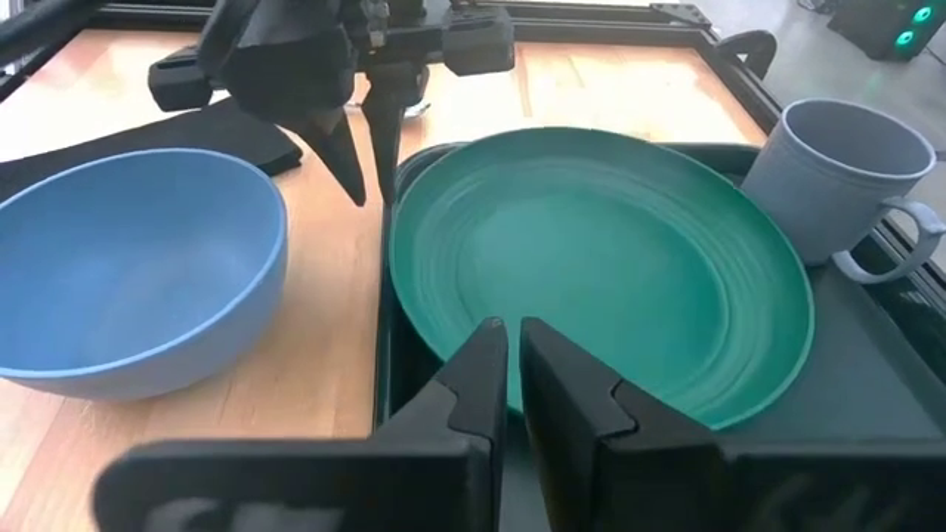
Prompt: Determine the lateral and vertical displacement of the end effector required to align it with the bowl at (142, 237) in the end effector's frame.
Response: The gripper should go 213 millimetres to the left and 31 millimetres down.

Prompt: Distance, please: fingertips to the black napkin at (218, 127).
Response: Estimated at 389 millimetres.

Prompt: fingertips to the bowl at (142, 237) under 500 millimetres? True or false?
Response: true

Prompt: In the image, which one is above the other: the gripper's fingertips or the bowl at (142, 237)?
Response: In the image, the bowl at (142, 237) is above the gripper's fingertips.

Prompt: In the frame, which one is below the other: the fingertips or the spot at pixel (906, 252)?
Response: In the frame, the fingertips are below the spot at pixel (906, 252).

